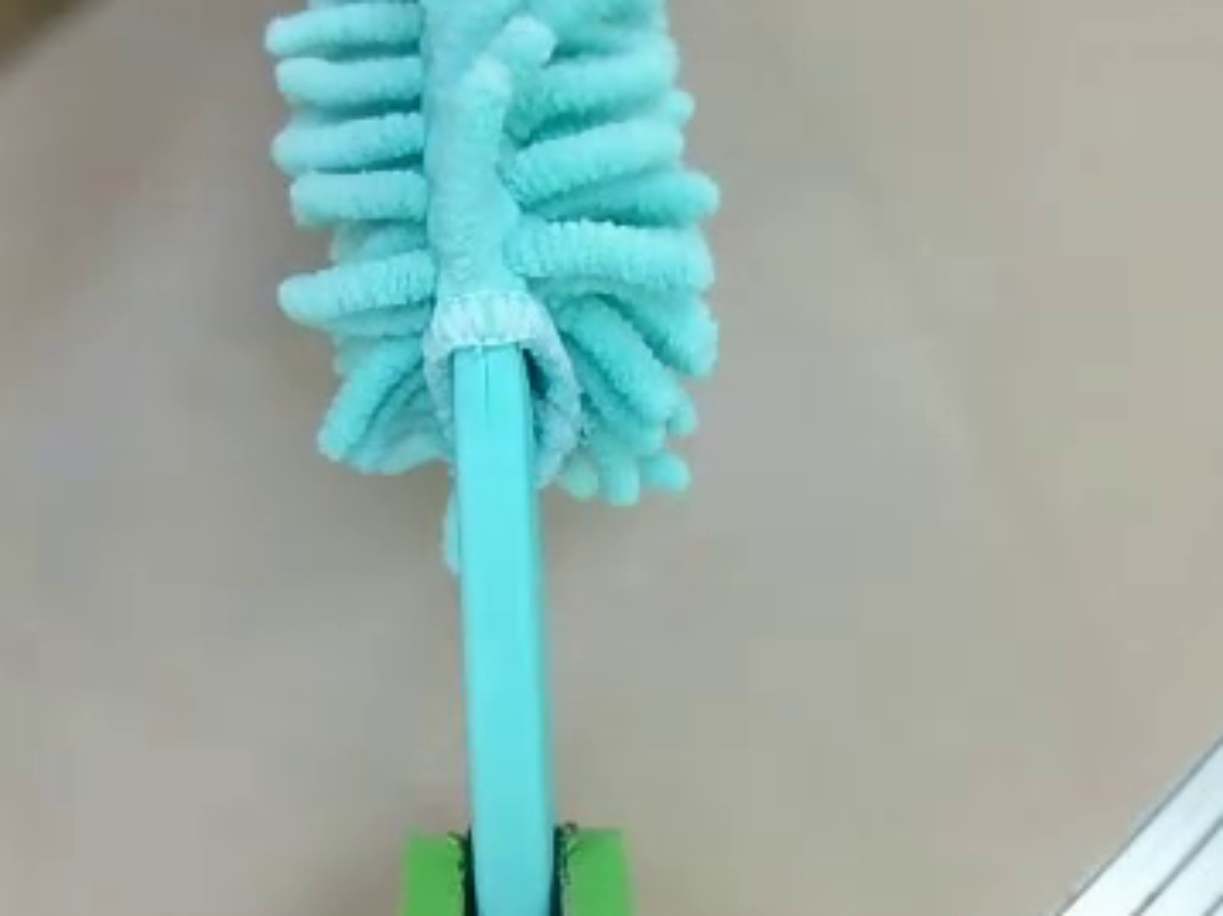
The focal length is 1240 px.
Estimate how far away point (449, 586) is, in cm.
34.1
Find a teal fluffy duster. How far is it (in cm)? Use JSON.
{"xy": [476, 66], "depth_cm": 15.1}
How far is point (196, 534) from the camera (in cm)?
34.3
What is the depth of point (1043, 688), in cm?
33.8
